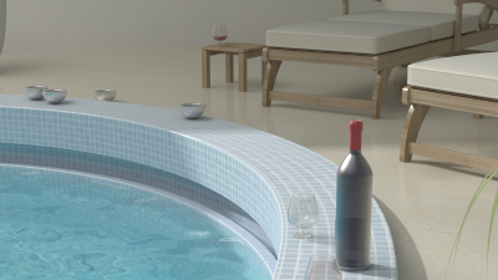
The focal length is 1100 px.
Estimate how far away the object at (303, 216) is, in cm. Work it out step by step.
Endpoints: (303, 193), (303, 238)
True size ≈ 14.3 cm
Apparent size = 238 − 193 = 45 px
Distance = focal length × true size / apparent size = 1100 × 14.3 / 45 = 349.6 cm
